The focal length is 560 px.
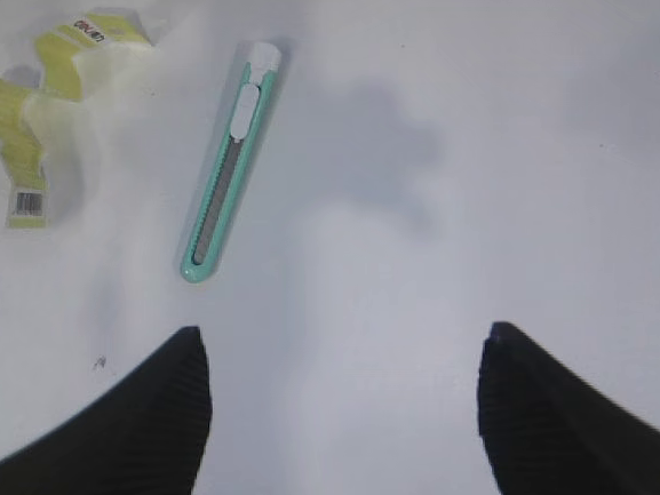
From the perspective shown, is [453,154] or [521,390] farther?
[453,154]

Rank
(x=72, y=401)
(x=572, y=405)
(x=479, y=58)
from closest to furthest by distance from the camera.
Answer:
(x=572, y=405) → (x=479, y=58) → (x=72, y=401)

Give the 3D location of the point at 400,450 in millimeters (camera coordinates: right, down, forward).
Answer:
(37, 106, 298)

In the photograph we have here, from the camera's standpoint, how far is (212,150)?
292 mm

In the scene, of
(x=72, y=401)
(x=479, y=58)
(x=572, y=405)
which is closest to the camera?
(x=572, y=405)

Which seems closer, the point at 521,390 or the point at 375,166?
the point at 521,390

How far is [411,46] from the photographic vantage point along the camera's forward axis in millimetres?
282

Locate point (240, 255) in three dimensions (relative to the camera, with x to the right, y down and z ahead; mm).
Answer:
(-47, 4, 296)

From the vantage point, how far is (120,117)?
0.294m

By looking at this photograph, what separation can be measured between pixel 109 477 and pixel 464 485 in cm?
26.0

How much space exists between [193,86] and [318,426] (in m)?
0.189

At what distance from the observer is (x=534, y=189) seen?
0.283 m

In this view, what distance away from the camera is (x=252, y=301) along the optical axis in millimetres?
297

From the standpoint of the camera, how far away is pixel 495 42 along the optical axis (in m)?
0.279

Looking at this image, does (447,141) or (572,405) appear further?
(447,141)

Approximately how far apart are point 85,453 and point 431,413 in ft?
0.797

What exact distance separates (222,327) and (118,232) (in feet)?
0.242

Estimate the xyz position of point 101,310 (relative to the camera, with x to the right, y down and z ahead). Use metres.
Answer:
(-0.120, 0.033, 0.302)

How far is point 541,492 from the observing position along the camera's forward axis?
0.295 ft

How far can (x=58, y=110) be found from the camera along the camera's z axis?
29.6cm

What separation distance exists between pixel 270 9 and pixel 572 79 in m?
0.157

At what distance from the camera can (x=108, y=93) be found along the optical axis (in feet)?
0.964

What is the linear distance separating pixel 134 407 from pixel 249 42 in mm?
239
